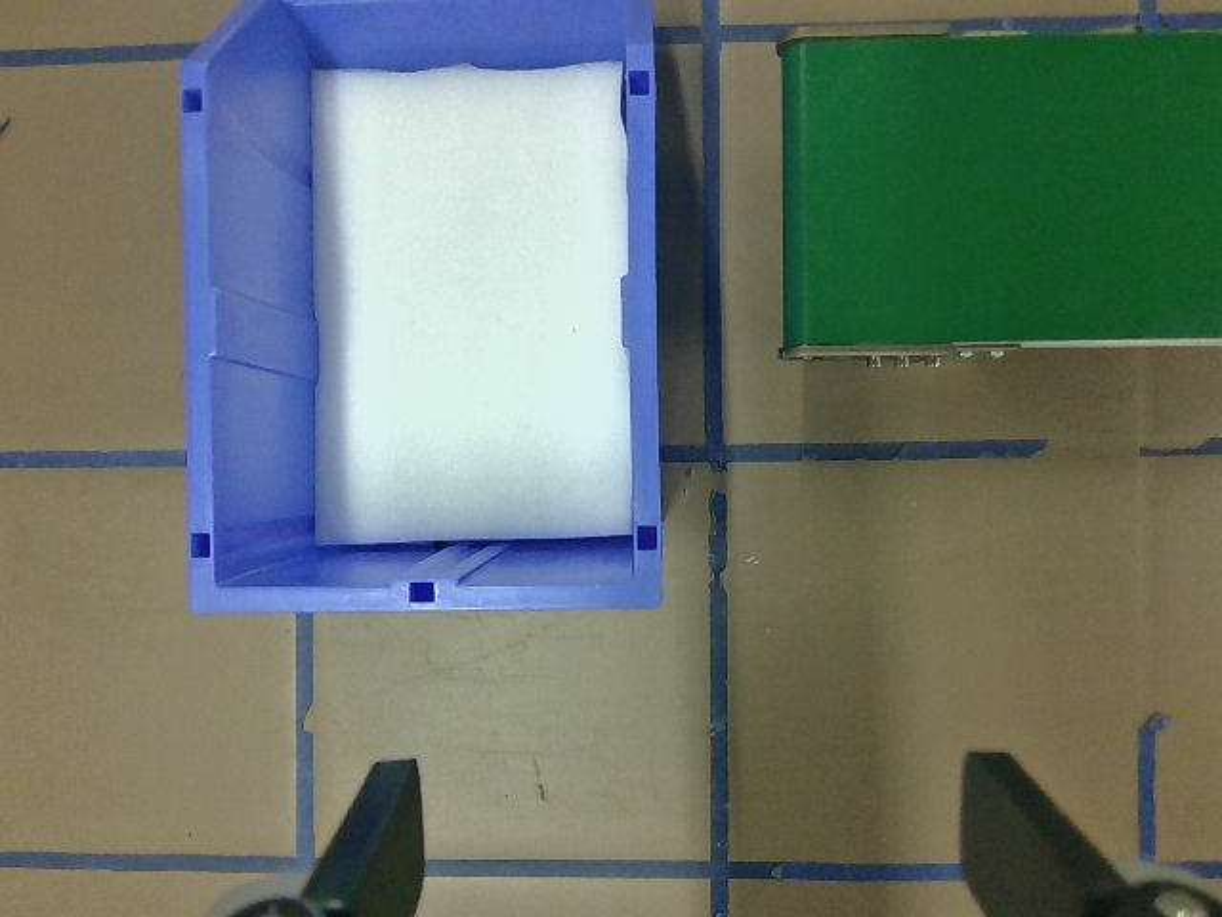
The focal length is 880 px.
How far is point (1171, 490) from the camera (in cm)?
49.3
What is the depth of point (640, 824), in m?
0.510
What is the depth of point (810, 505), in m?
0.503
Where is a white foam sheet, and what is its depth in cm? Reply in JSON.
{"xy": [472, 186], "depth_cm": 47.3}
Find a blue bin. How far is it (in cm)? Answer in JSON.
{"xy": [252, 354], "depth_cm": 41.1}
